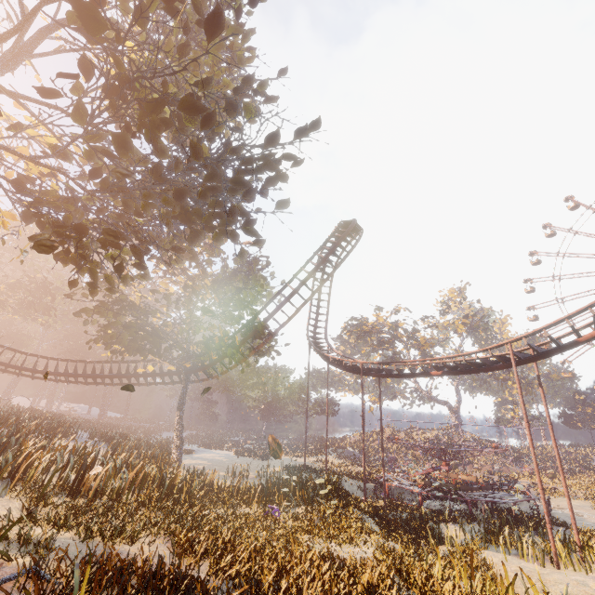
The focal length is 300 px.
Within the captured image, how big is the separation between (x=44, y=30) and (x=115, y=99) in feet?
14.7

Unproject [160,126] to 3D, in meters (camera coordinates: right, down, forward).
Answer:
(-2.29, -2.85, 4.98)

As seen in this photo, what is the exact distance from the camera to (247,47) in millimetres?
10148

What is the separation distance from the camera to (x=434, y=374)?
20.4m

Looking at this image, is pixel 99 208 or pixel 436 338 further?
pixel 436 338

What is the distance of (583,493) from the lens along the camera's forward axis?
29.2 m

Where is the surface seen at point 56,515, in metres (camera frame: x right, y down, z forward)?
(-5.58, 5.04, 6.88)

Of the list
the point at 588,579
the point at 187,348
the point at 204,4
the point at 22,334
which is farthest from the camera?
the point at 22,334

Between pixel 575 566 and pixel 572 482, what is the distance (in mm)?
34804

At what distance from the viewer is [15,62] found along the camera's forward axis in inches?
249

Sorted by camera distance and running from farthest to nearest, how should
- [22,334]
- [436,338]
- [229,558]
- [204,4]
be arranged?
[436,338] → [22,334] → [204,4] → [229,558]

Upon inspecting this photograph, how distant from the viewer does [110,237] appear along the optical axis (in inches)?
225

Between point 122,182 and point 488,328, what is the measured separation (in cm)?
6979

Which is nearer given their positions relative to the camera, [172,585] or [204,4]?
[172,585]

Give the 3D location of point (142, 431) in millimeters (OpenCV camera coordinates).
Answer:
(-28975, 25146, 55688)

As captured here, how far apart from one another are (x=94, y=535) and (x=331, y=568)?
211 inches

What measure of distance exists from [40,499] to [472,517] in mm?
23452

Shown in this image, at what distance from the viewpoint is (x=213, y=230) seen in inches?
290

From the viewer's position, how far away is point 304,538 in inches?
407

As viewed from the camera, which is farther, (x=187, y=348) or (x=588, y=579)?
(x=187, y=348)

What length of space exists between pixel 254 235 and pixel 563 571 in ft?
56.9

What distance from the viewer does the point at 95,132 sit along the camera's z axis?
17.6ft

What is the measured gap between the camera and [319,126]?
24.4ft
